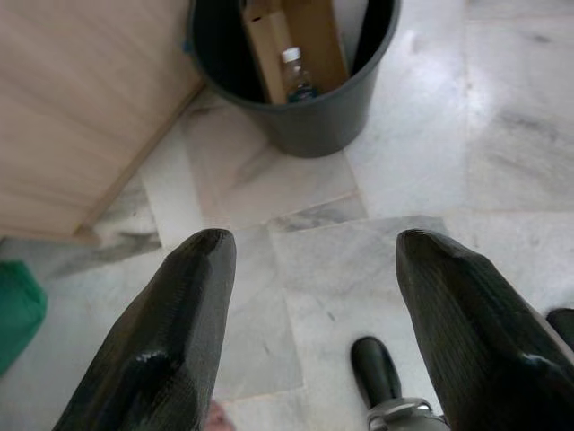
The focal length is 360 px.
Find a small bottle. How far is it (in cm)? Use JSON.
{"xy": [300, 87], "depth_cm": 68.4}
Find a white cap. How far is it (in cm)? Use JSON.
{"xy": [291, 54], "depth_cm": 64.8}
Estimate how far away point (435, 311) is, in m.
0.078
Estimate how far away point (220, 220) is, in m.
0.760
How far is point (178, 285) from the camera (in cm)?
6.7
